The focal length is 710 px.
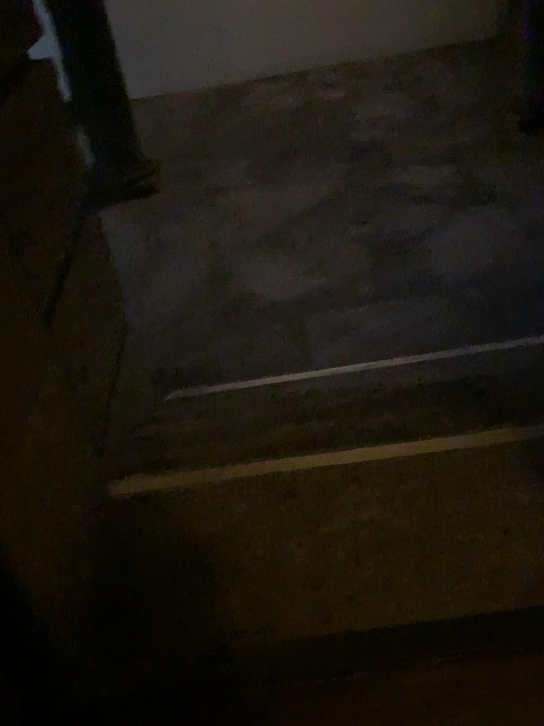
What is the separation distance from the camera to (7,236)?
160 centimetres

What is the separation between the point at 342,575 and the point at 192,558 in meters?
0.37

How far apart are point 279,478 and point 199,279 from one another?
2.83 m

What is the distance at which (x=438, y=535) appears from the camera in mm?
1711

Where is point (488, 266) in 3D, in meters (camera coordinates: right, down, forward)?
(1.28, -0.57, 4.20)

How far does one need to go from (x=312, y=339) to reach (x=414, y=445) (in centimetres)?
189

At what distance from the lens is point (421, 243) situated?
179 inches

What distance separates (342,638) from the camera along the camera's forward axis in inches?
59.0

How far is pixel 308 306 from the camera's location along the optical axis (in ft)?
13.5

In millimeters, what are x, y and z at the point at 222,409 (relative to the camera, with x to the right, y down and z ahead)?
(-200, 188, 2865)

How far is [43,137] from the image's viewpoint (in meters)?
2.06

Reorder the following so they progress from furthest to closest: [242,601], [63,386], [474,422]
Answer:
[474,422]
[63,386]
[242,601]

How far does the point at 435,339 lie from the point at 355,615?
2283 mm

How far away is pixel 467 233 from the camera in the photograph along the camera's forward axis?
4.57 metres

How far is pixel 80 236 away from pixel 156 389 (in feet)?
3.85

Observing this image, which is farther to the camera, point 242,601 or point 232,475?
point 232,475

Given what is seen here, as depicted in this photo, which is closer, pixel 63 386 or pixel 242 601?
pixel 242 601

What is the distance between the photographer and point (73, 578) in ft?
5.44

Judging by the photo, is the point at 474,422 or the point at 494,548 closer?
the point at 494,548

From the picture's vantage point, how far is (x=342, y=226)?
493cm

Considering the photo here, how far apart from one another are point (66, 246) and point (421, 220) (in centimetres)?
321

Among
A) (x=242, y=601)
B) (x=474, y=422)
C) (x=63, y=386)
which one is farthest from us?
(x=474, y=422)

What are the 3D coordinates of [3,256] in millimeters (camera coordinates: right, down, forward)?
(-592, -235, 1547)
